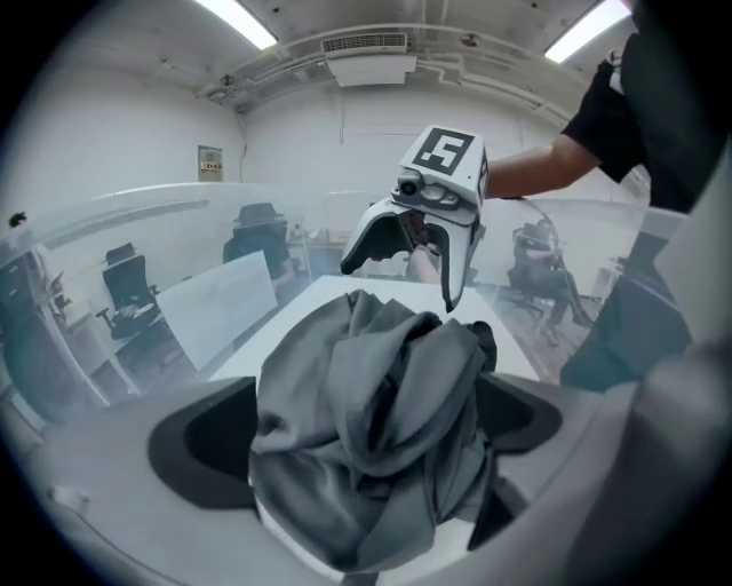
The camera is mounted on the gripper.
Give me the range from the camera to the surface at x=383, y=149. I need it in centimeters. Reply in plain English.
The distance between the lens and the surface at x=383, y=149 is 196.6 cm.
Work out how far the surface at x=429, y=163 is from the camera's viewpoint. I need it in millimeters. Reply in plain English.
Relative to the camera, the surface at x=429, y=163 sits at a depth of 146 mm.
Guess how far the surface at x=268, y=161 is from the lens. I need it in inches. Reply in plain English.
Seen from the camera, the surface at x=268, y=161 lies at a depth of 84.0 in.
